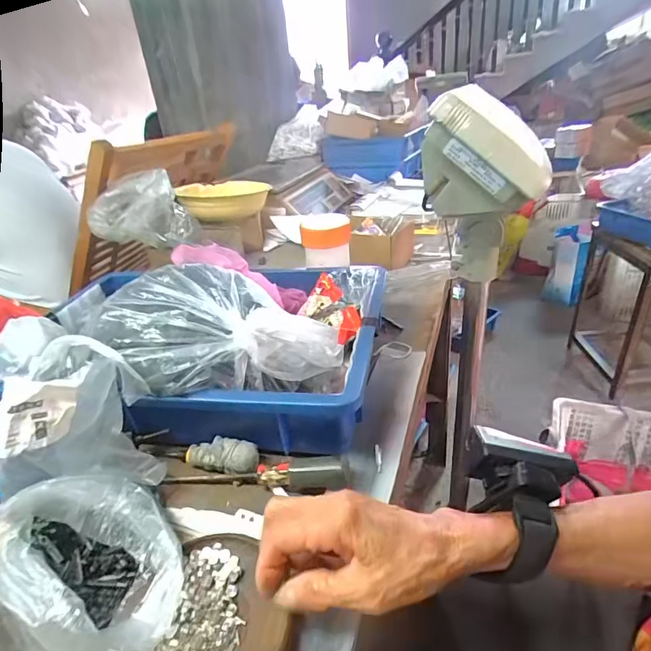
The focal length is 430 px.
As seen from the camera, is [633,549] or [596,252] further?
[596,252]

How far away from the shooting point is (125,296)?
42.4 cm

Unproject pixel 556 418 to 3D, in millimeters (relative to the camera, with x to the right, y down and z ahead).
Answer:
(482, 193, 907)

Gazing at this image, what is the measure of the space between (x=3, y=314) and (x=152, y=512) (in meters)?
0.77

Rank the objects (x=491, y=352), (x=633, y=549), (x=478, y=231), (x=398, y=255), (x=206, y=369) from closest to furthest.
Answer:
(x=633, y=549) → (x=206, y=369) → (x=478, y=231) → (x=398, y=255) → (x=491, y=352)

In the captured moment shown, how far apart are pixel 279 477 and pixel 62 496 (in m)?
0.16

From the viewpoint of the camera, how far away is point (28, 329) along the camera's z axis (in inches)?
18.44

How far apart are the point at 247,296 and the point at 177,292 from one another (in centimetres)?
6.7

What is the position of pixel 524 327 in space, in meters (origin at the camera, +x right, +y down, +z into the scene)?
(0.859, 0.011, 1.877)

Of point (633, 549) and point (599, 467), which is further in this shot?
point (599, 467)

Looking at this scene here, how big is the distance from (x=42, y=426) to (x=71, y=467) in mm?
40

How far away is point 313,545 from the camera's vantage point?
0.25 m

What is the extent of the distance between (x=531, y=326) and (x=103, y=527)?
1905 mm

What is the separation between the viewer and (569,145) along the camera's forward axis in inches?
90.68

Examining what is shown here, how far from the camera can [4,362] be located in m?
0.45

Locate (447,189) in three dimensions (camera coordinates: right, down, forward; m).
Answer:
(0.150, -0.167, 0.533)

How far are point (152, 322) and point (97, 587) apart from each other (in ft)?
0.67

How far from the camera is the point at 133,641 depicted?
24.8 centimetres

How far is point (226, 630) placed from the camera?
27.2 cm

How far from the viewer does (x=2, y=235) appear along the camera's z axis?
1246mm

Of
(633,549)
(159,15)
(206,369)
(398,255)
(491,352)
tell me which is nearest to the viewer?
(633,549)

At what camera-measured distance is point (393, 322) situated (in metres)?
0.60

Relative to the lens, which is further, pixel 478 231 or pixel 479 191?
pixel 478 231
